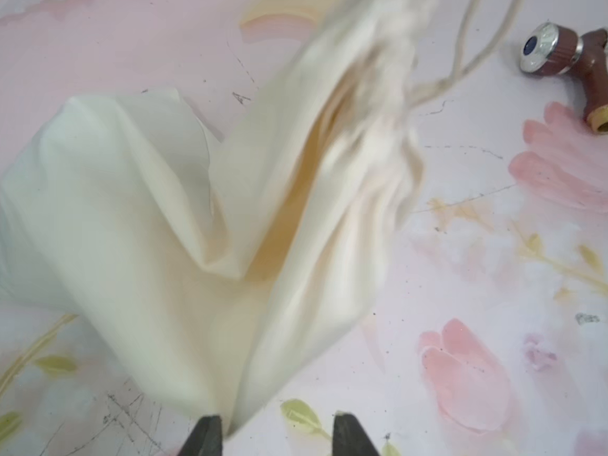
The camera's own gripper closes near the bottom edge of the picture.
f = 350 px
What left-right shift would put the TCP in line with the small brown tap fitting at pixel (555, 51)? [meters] From here, 0.245 m to the right.
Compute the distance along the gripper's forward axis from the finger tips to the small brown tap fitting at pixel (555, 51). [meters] 0.284 m from the fingertips.
